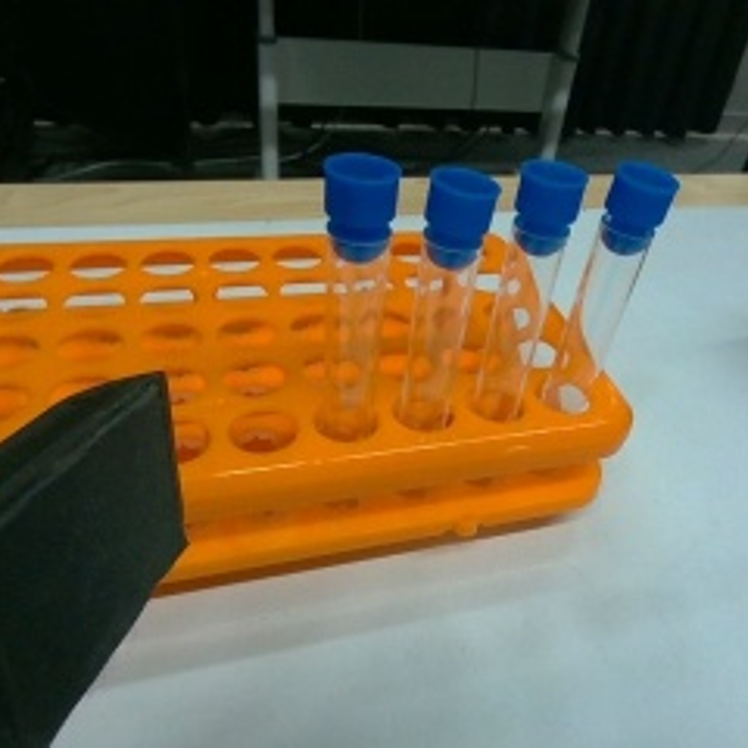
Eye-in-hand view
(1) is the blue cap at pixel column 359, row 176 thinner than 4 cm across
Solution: yes
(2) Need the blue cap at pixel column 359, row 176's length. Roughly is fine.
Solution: 2 cm
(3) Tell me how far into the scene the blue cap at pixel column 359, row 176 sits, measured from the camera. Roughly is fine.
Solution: 15 cm
